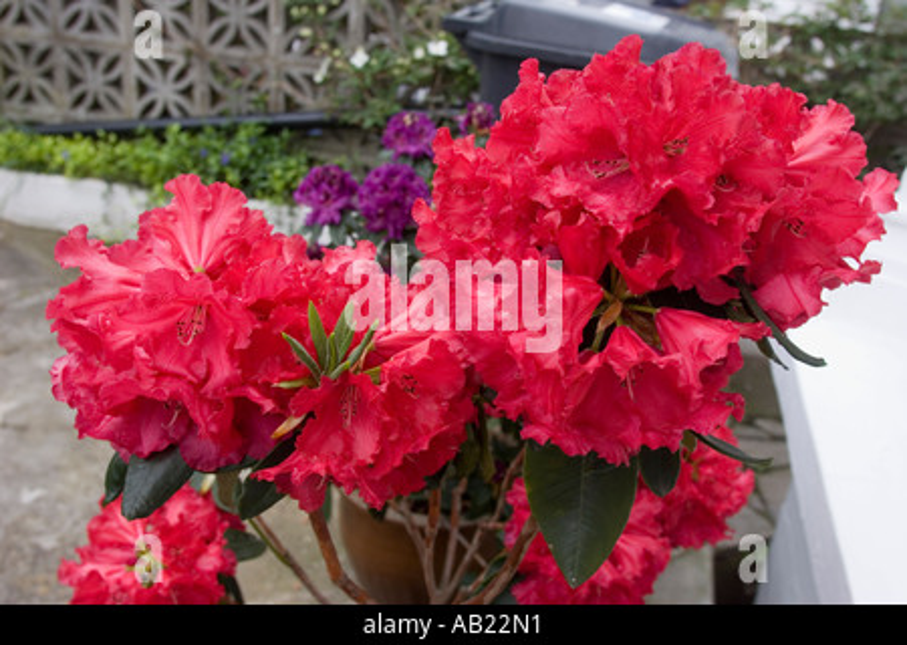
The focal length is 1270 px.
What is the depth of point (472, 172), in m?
0.571
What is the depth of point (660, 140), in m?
0.511
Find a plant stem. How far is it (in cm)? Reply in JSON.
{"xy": [335, 561], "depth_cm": 71.6}
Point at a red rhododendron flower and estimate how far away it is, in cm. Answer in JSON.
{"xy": [666, 182], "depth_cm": 50.5}
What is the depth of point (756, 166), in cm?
51.3
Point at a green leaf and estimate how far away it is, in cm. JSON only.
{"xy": [579, 506], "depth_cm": 58.4}
